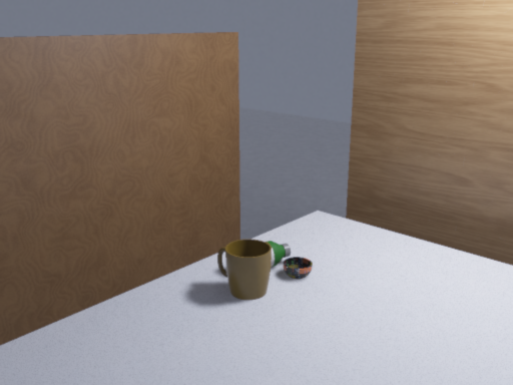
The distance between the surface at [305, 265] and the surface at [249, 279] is 178mm.
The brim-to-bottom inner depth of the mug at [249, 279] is 89mm.
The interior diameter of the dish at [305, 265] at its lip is 55mm.
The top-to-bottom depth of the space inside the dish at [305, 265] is 22mm.
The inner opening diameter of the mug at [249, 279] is 82mm.
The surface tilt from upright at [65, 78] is 0°.
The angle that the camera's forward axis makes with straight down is 72°.
